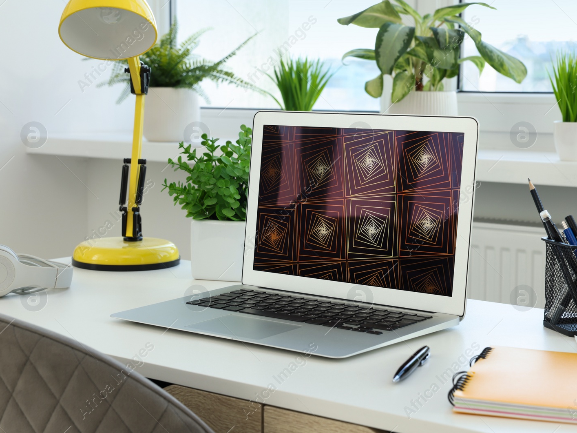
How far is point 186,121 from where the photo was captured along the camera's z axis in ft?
6.67

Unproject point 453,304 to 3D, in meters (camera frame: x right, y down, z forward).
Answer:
(0.22, 0.12, 0.82)

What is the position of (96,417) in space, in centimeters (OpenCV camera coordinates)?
(-15, 16, 48)

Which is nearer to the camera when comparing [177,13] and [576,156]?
[576,156]

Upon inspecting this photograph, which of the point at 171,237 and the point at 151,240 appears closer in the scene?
the point at 151,240

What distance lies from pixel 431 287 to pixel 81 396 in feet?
1.67

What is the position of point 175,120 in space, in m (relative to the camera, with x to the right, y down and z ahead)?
(-0.37, -0.32, 2.01)

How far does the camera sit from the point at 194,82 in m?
2.03

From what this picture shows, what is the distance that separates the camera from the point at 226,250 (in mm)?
1078

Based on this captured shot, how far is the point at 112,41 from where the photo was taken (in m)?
1.12

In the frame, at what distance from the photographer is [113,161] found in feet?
7.61

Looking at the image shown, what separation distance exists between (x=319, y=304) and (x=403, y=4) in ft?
3.09

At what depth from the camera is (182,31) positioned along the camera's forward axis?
7.70 feet

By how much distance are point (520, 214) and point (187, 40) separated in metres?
1.19

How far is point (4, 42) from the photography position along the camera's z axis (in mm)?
1941

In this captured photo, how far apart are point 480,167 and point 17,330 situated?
119 cm

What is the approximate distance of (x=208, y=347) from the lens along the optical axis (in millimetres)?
713

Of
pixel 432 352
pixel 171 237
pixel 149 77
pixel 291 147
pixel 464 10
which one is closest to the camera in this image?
pixel 432 352

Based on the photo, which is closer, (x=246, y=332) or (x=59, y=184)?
(x=246, y=332)

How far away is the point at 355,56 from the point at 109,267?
859 mm

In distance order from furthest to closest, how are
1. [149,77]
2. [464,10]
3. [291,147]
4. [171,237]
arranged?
[171,237]
[464,10]
[149,77]
[291,147]

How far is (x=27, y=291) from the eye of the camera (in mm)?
992

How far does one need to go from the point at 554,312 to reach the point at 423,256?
0.60 ft
